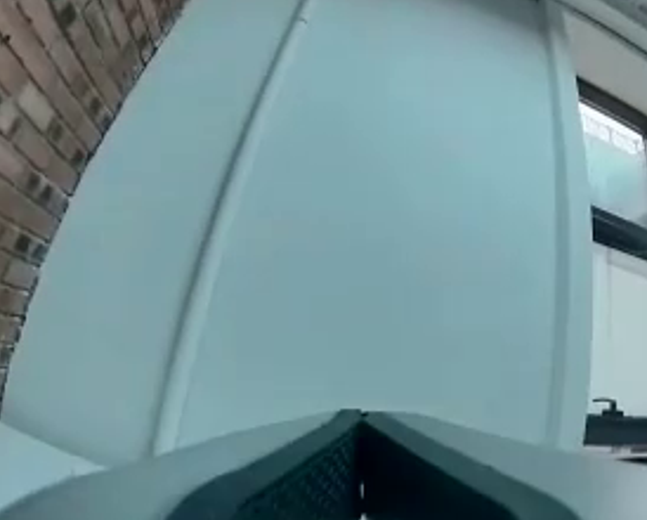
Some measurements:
Depth of point (x=428, y=143) from the viewer? About 92.2 centimetres.
How far from the camera would you say point (x=426, y=346) is? About 78.9 centimetres.
Report the depth value at point (x=95, y=450). About 65.3 centimetres.
